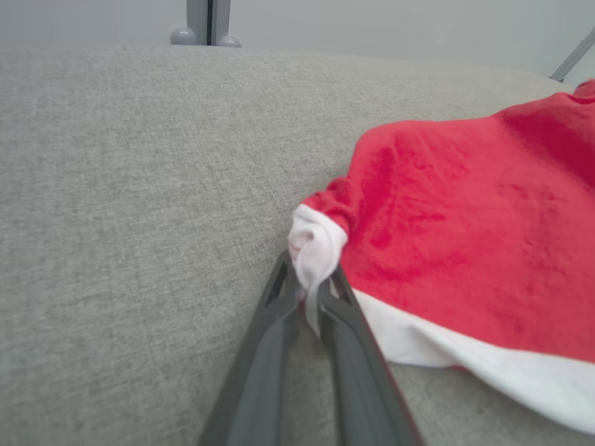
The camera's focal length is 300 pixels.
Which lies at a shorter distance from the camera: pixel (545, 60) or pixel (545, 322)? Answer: pixel (545, 322)
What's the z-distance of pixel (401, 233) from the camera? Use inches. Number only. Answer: 5.0
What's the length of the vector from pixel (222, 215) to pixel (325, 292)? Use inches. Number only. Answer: 2.4
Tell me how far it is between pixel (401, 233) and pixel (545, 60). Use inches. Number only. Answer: 41.8
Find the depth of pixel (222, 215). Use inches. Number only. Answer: 4.9
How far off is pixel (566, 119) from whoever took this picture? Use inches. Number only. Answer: 6.8
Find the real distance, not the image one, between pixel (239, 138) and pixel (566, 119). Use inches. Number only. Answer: 7.6
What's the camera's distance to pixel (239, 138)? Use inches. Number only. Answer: 6.3
